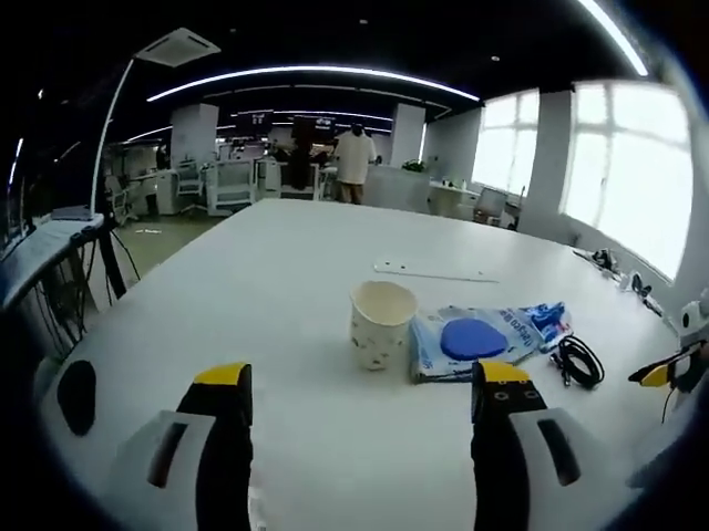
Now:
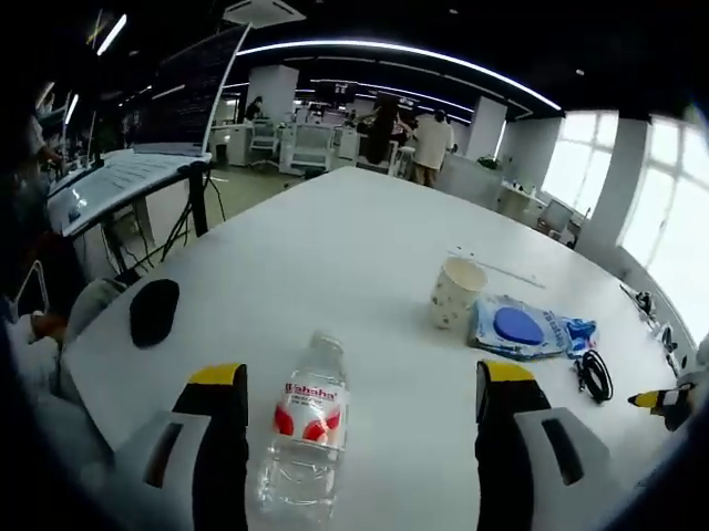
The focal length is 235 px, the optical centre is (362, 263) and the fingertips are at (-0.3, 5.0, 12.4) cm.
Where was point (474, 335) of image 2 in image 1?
[417, 369]
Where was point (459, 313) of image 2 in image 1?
[389, 351]
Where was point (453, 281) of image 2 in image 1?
[369, 320]
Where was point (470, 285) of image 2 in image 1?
[392, 319]
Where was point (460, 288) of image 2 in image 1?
[379, 326]
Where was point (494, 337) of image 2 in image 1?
[445, 363]
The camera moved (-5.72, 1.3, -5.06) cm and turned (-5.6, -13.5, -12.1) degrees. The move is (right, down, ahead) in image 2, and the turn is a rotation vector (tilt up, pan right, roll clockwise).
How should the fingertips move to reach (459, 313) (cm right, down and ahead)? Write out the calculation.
Match in image 1: (389, 351)
Lens distortion: too large to triangulate
Depth ≈ 26.6 cm
Right of the camera ≈ 11.9 cm
Down from the camera ≈ 6.2 cm
Offset = (right, down, depth) − fingertips = (11.9, 6.2, 26.6) − (-0.3, 5.0, 12.4) = (12.2, 1.2, 14.2) cm
Would closing now pinch that exact spot? no
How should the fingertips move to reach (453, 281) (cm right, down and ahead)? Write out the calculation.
Match in image 1: (369, 320)
Lens distortion: too large to triangulate
Depth ≈ 24.5 cm
Right of the camera ≈ 10.1 cm
Down from the camera ≈ 2.0 cm
Offset = (right, down, depth) − fingertips = (10.1, 2.0, 24.5) − (-0.3, 5.0, 12.4) = (10.4, -3.0, 12.1) cm
Would closing now pinch that exact spot? no
